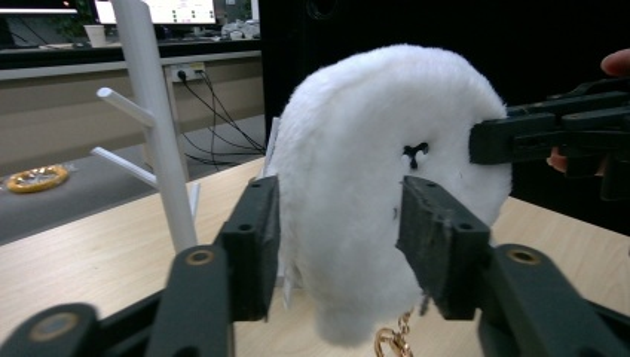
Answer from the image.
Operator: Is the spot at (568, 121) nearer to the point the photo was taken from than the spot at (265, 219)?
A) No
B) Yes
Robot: A
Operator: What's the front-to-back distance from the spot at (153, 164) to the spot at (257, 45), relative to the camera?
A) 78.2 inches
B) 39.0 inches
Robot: B
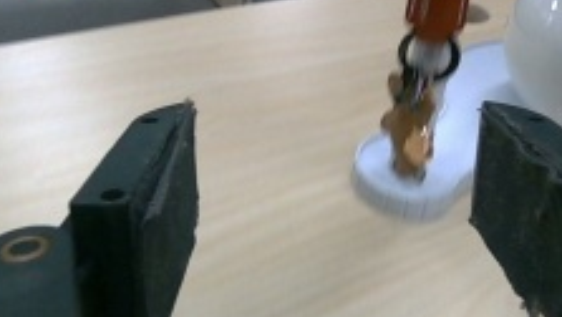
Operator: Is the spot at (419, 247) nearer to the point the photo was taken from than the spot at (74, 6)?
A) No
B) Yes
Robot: B
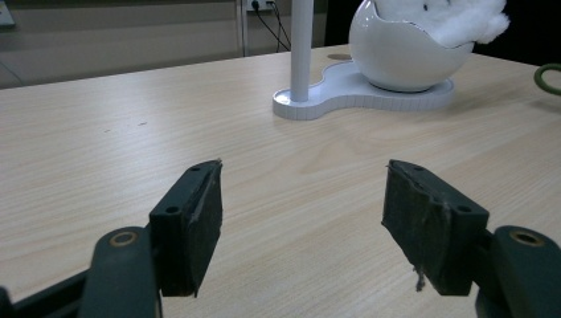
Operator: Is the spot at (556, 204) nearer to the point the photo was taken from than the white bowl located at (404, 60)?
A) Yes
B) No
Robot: A
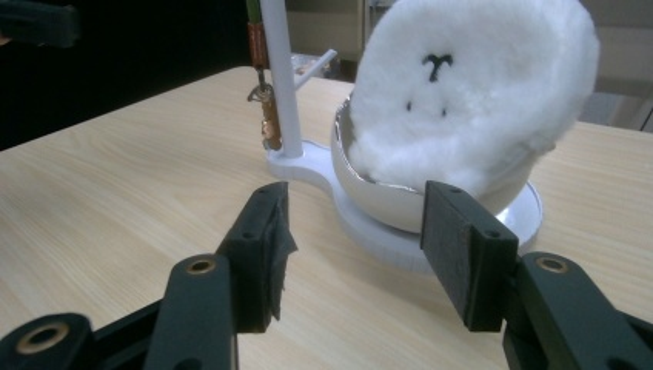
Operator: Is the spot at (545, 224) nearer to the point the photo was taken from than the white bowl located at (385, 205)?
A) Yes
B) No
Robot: B
